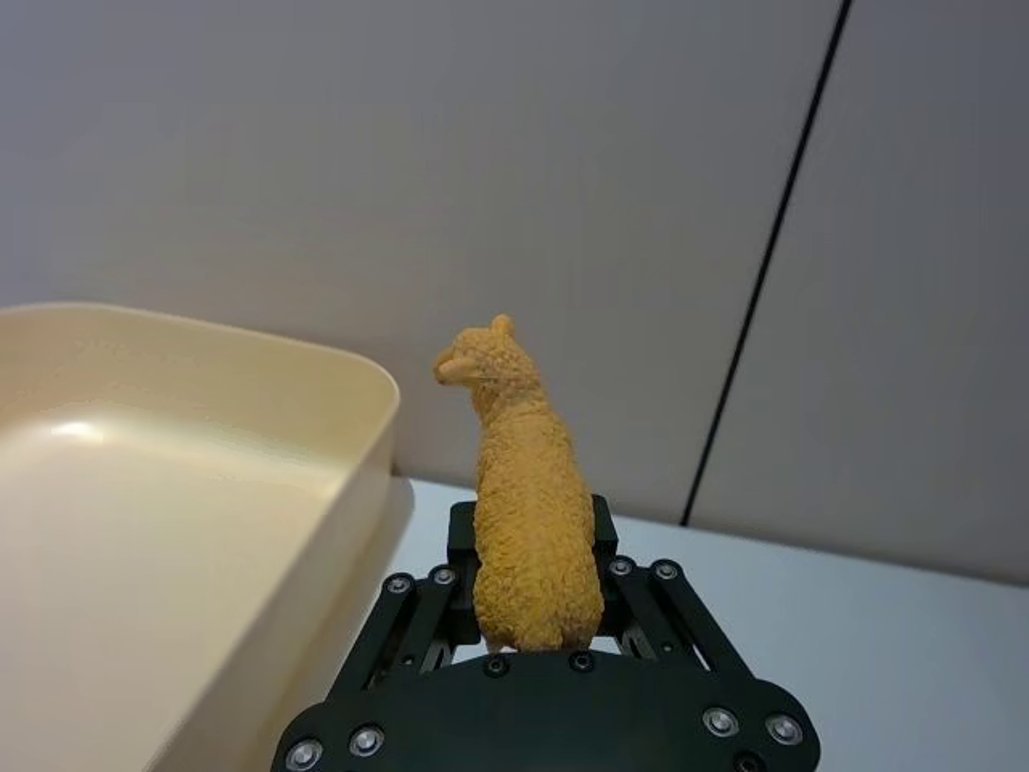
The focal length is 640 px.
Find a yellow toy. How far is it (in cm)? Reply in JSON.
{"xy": [537, 586], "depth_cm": 13.8}
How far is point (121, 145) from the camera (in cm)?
31.4
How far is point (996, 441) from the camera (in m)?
0.313
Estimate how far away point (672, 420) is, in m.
0.342
